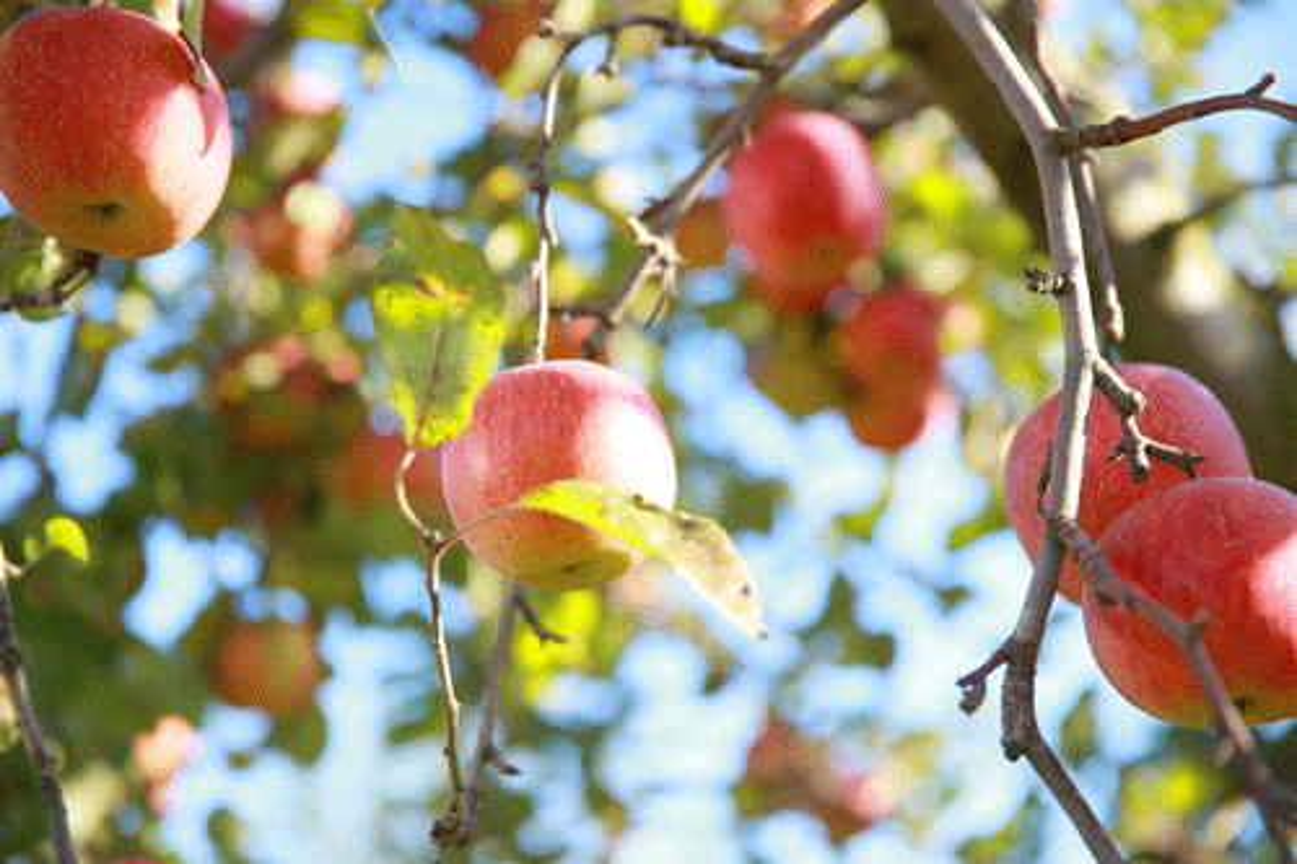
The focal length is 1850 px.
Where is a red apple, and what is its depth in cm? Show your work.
Location: (1114, 478)
Edges: (1010, 512), (1223, 406)
Apparent size = √((1223 − 1010)² + (512 − 406)²) = 238 px
Real size ≈ 8.2 cm
Distance from the camera = focal length × real size / apparent size = 1850 × 8.2 / 238 = 63.7 cm
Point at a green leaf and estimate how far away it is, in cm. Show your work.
Location: (662, 540)
Edges: (551, 483), (758, 603)
Apparent size = √((758 − 551)² + (603 − 483)²) = 239 px
Real size ≈ 6.7 cm
Distance from the camera = focal length × real size / apparent size = 1850 × 6.7 / 239 = 51.9 cm
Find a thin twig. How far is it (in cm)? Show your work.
Location: (486, 743)
Edges: (457, 844), (517, 587)
Apparent size = √((517 − 457)² + (844 − 587)²) = 264 px
Real size ≈ 8.4 cm
Distance from the camera = focal length × real size / apparent size = 1850 × 8.4 / 264 = 58.9 cm
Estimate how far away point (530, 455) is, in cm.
59.7
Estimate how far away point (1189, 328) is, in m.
0.889
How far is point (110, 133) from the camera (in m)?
0.607
